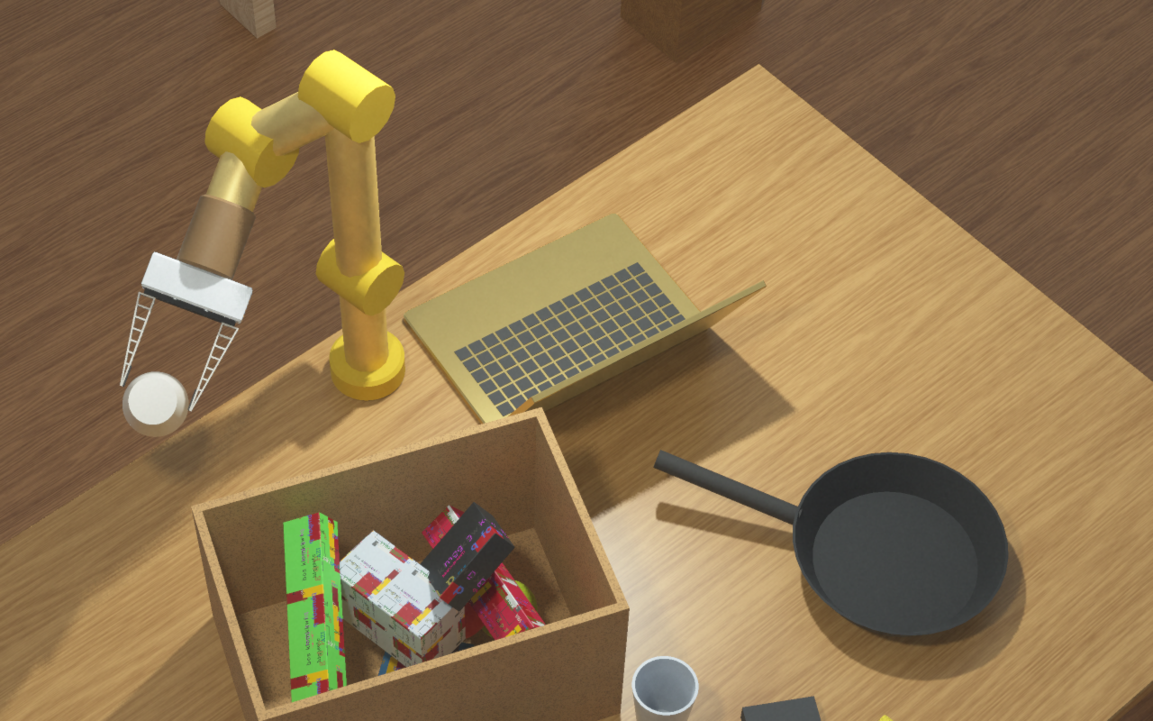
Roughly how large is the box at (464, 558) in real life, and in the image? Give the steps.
Real size ≈ 9.4 cm
Opposite edges: (436, 592), (496, 521)
Size in the image = √((496 − 436)² + (592 − 521)²) = 93 px
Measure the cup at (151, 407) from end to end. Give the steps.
Real size ≈ 6.7 cm
Opposite edges: (132, 427), (178, 381)
Size in the image = √((178 − 132)² + (427 − 381)²) = 65 px
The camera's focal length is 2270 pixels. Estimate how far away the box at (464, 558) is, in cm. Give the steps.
Distance = focal length × real size / size in the image = 2270 × 9.4 / 93 = 229.4 cm
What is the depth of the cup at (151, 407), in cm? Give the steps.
Distance = focal length × real size / size in the image = 2270 × 6.7 / 65 = 234.0 cm
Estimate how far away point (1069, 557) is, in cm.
256.2
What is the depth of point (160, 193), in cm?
385.2
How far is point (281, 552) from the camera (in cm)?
242.0
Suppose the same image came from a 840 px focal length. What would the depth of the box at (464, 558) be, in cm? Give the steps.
Distance = focal length × real size / size in the image = 840 × 9.4 / 93 = 84.9 cm
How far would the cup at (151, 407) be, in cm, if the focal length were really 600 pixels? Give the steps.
Distance = focal length × real size / size in the image = 600 × 6.7 / 65 = 61.8 cm
